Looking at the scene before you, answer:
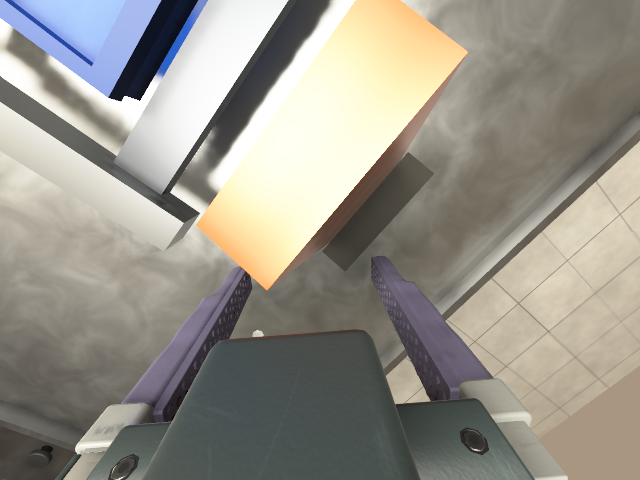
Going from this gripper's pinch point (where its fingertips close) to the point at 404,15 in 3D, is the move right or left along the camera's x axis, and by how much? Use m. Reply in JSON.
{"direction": "right", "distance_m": 0.027}

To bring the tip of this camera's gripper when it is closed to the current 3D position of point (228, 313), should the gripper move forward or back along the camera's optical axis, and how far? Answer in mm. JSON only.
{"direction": "back", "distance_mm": 44}

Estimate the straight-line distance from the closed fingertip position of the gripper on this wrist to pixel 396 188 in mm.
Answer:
91

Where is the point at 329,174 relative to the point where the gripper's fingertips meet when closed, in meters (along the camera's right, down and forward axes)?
(0.009, -0.040, -0.099)

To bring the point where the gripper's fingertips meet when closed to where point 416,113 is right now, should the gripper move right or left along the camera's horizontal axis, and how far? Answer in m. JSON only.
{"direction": "right", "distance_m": 0.030}

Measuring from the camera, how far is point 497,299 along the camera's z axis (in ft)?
4.846

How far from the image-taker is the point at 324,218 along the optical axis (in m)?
0.069

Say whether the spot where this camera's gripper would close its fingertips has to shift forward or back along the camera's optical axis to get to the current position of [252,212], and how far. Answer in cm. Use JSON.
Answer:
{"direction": "back", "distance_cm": 9.4}

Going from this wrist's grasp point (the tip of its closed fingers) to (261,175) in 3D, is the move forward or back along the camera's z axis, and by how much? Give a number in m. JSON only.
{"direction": "back", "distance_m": 0.096}

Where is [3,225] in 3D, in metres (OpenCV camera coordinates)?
(-0.353, -0.016, 0.277)

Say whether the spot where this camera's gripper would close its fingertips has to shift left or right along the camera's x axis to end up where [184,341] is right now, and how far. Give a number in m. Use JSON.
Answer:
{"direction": "left", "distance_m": 0.046}

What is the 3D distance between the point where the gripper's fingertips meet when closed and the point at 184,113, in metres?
0.153

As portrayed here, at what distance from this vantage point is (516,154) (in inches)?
11.80

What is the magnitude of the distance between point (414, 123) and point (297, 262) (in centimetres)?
5.9

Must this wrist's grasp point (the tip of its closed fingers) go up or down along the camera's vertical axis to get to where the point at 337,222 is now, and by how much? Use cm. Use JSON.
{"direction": "up", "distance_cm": 3.0}

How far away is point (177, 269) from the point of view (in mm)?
311

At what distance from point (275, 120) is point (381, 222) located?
139 mm

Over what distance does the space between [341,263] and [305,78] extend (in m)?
0.151

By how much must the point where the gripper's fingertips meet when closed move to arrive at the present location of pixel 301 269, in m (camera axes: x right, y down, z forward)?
(-0.018, 0.017, 0.158)

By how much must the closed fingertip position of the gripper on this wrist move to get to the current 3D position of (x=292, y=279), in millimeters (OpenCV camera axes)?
(-30, 30, 161)
